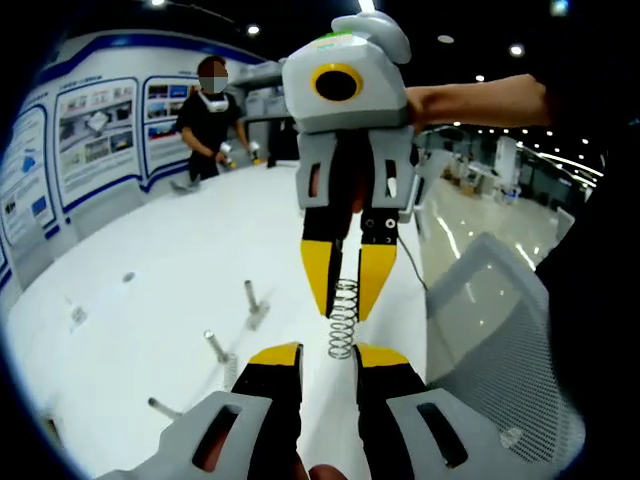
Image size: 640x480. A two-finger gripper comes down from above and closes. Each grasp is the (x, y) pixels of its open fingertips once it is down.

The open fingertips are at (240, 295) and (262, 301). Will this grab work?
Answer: Yes

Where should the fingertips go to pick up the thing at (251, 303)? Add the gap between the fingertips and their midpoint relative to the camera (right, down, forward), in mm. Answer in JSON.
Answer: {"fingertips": [[232, 299], [270, 295]], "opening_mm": 58, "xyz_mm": [-106, 78, 295]}

